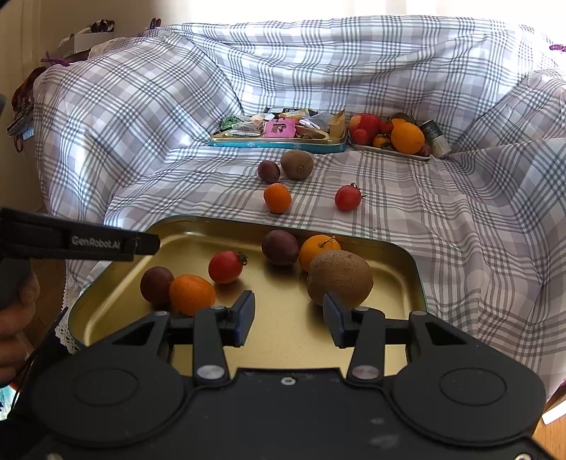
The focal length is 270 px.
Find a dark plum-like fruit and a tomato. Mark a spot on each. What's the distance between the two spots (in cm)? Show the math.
Dark plum-like fruit: pixel (269, 171), depth: about 40.7 cm
Tomato: pixel (347, 198), depth: about 34.3 cm
Gap in the image plane: about 12.1 cm
Depth gap = 40.7 - 34.3 = 6.4 cm
Total distance = sqrt(gap in the image plane^2 + depth gap^2) = sqrt(12.1^2 + 6.4^2) = 13.7 cm
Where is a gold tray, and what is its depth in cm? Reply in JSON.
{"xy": [403, 283], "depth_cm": 25.5}
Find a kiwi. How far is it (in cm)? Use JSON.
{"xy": [297, 164], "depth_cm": 40.9}
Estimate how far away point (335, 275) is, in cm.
21.7
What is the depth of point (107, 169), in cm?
43.7
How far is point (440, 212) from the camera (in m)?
0.348
